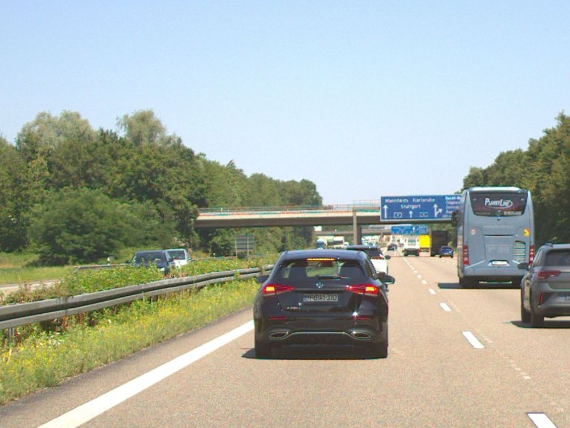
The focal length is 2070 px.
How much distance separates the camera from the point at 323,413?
1901 cm

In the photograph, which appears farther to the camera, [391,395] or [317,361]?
[317,361]

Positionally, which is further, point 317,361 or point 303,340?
point 317,361

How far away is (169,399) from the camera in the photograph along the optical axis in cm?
2061

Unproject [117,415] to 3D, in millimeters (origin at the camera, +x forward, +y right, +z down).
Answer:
(18628, -1500, 1797)

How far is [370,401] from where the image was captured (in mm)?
20452

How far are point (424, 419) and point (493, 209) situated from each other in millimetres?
52827

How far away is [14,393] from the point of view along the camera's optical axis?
19.6 metres

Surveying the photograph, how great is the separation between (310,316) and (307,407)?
5.72 m

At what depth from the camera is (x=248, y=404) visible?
780 inches

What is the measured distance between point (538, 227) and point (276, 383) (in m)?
48.4

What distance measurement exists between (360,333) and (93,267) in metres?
12.3

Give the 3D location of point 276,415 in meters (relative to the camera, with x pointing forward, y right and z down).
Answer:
(18.76, -0.08, 1.82)

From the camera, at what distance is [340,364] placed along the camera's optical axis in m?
26.9

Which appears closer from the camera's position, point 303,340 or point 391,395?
point 391,395

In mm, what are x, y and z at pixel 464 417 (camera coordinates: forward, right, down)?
(18594, 1624, 1822)

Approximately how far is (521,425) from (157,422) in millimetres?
3151

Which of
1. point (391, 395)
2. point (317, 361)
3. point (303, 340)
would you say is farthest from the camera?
point (317, 361)

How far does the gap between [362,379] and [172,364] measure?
375 cm

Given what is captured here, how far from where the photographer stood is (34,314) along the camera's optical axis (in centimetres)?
2868

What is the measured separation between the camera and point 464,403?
19.9 m

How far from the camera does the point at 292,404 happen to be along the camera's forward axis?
780 inches

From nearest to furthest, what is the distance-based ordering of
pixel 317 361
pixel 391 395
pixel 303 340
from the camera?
pixel 391 395 < pixel 303 340 < pixel 317 361
